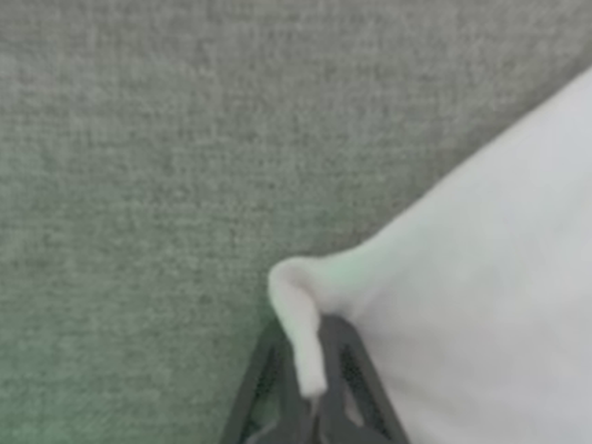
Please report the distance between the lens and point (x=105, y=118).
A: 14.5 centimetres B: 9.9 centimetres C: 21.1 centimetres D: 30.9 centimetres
B

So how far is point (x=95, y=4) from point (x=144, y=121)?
1.9 centimetres

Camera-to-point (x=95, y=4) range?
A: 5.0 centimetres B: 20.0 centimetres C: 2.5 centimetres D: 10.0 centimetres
D

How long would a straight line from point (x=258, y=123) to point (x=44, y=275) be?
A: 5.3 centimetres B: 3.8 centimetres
B

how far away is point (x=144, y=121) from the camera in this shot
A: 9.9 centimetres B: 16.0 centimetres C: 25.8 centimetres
A

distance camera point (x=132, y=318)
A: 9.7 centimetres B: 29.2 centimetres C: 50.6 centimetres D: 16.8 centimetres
A

